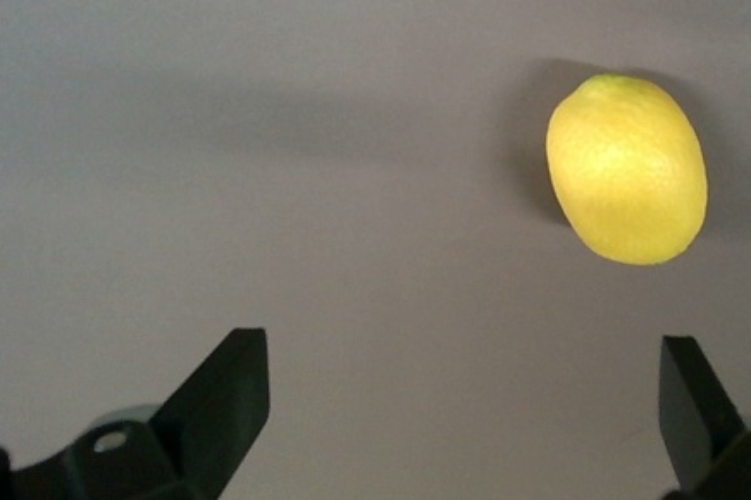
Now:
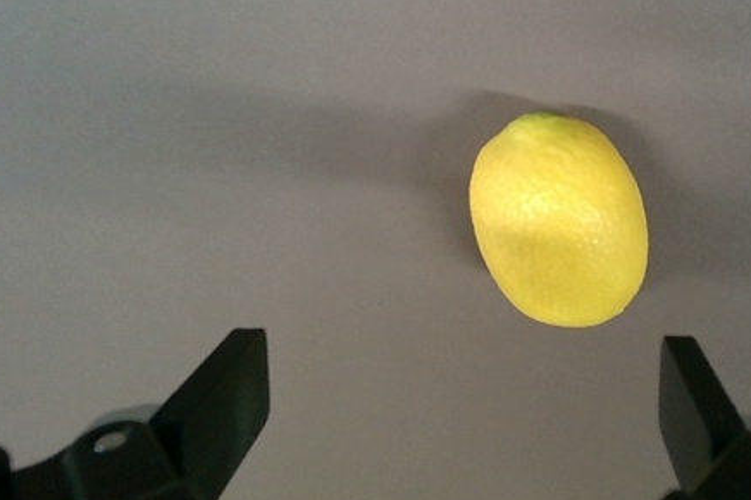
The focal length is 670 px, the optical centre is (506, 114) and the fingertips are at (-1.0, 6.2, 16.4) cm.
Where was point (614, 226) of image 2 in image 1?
[681, 169]
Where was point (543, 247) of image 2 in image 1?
[619, 190]
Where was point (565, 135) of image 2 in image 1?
[634, 91]
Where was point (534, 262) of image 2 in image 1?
[611, 204]
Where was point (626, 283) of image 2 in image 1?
[690, 222]
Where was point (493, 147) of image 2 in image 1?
[568, 104]
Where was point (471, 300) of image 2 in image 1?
[545, 243]
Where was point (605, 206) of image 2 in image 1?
[673, 151]
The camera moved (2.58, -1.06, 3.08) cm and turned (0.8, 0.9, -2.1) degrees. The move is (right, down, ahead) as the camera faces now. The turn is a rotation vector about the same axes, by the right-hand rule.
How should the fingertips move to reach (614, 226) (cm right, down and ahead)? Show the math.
Same point in image 1: (681, 169)
Lens distortion: small
With the camera's turn undone = (681, 169) rotated by (-0.8, -0.9, 2.1) degrees = (668, 184)
Shift in x = 668 - 614 = 54 px
Pixels from centre = 668 - 506 = 162 px
Depth = (focal length * move right - pixels from centre * move ahead) / shift = (670 * 2.58 - 162 * 3.08) / 54 = (1728.6 - 498.96) / 54 = 1229.64 / 54 = 22.8 cm
Right of the camera = (x - centre x) * depth / focal length = (614 - 506) * 22.8 / 670 = 3.7 cm
Down from the camera = (y - centre y) * depth / focal length = (226 - 114) * 22.8 / 670 = 3.8 cm
From the fingertips = (right, down, depth) - fingertips = (3.7, 3.8, 22.8) - (-1.0, 6.2, 16.4) = (4.7, -2.4, 6.4) cm
Between the fingers? no
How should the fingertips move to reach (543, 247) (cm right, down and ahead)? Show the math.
Same point in image 1: (619, 190)
Lens distortion: small
With the camera's turn undone = (619, 190) rotated by (-0.8, -0.9, 2.1) degrees = (605, 203)
Shift in x = 605 - 543 = 62 px
Pixels from centre = 605 - 506 = 99 px
Depth = (focal length * move right - pixels from centre * move ahead) / shift = (670 * 2.58 - 99 * 3.08) / 62 = (1728.6 - 304.92) / 62 = 1423.68 / 62 = 23.0 cm
Right of the camera = (x - centre x) * depth / focal length = (543 - 506) * 23.0 / 670 = 1.3 cm
Down from the camera = (y - centre y) * depth / focal length = (247 - 114) * 23.0 / 670 = 4.6 cm
From the fingertips = (right, down, depth) - fingertips = (1.3, 4.6, 23.0) - (-1.0, 6.2, 16.4) = (2.3, -1.6, 6.6) cm
Between the fingers? no
